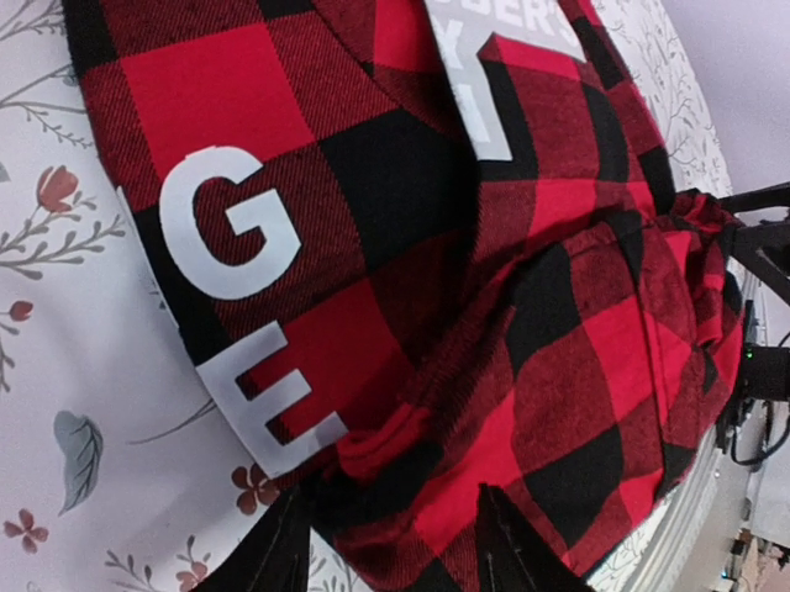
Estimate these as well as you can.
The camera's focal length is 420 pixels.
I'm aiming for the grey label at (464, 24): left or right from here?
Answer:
Right, that's it.
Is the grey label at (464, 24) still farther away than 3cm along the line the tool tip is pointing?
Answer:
yes
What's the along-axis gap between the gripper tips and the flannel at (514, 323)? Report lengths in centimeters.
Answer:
Looks like 2.9cm.
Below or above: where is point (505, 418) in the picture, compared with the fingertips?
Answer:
Point (505, 418) appears above the fingertips in the picture.
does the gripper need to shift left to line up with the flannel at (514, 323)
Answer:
no
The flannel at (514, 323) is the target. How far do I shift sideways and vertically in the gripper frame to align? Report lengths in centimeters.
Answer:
Move 3.1cm to the right and 3.4cm up.
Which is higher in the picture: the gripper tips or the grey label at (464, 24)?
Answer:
The grey label at (464, 24) is higher in the picture.
